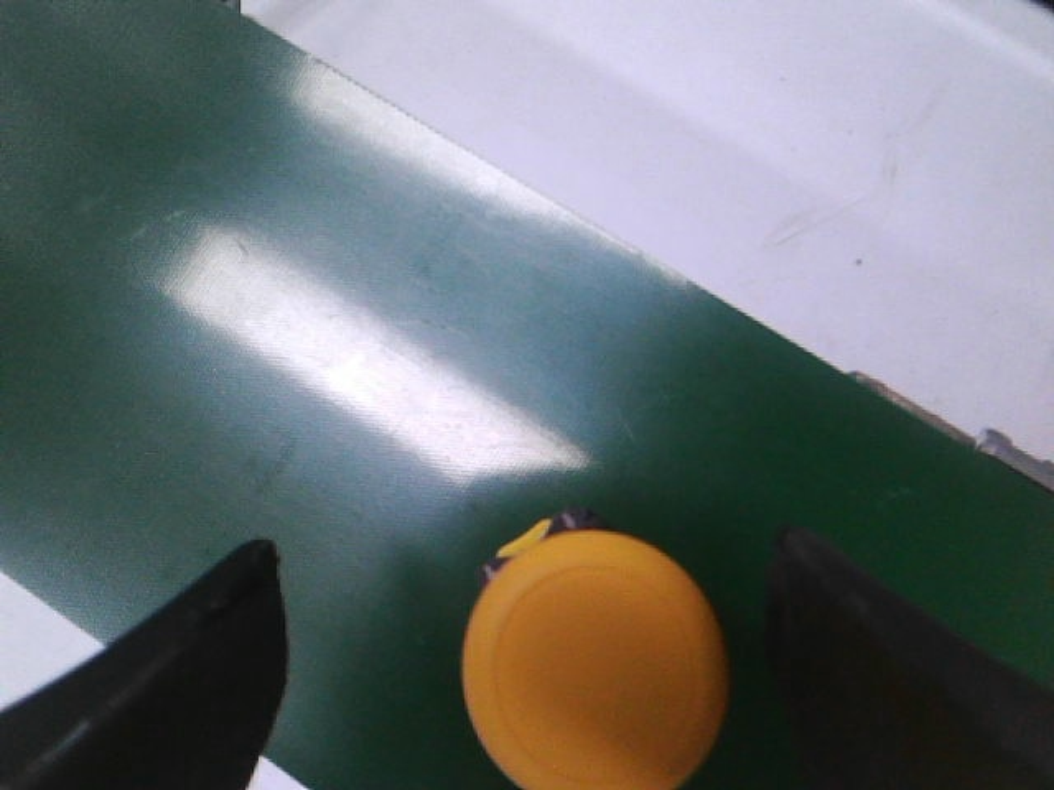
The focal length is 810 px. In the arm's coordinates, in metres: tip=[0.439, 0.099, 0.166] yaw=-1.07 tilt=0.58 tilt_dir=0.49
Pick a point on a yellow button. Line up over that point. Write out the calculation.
Yellow button: at (595, 662)
Spot straight below the gripper: (542, 598)
Error right in the image: about 0.007 m
Error up in the image: about -0.008 m
Image right, in the arm's axes = (cos(yaw), sin(yaw)) = (cos(-1.07), sin(-1.07)) = (0.480, -0.877)
Image up, in the arm's axes = (-sin(yaw), cos(yaw)) = (0.877, 0.480)
Move = error right * image right + error up * image up = 0.007 * (0.480, -0.877) + (-0.008) * (0.877, 0.480) = (-0.004, -0.010) m
Goal = tip + move = (0.439, 0.099) + (-0.004, -0.010) = (0.435, 0.089) m
Distance to move = sqrt((-0.004)^2 + (-0.010)^2) = 0.011 m
Lined up to begin with (within 0.02 m)? 0.011 < 0.02, so yes
